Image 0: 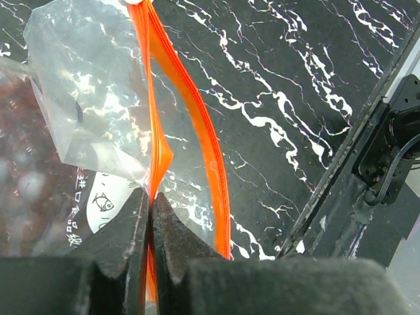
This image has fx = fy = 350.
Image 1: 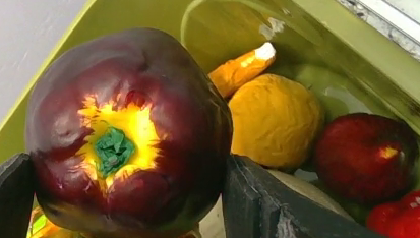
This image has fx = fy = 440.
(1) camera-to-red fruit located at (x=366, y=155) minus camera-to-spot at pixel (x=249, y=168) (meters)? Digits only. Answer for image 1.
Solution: 0.099
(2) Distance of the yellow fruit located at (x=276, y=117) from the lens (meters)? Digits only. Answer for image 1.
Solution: 0.247
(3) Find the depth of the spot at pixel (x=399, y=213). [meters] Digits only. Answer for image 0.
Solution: 0.489
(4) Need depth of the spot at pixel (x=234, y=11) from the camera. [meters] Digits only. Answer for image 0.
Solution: 0.433
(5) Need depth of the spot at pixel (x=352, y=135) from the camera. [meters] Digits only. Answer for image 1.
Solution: 0.236
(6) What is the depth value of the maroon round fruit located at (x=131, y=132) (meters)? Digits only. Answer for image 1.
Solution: 0.113
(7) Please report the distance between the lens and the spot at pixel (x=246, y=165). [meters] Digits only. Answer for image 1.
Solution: 0.131
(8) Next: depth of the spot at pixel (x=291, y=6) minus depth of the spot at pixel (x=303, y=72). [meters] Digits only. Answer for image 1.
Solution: -0.124
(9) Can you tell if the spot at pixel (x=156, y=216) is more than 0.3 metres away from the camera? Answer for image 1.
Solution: No
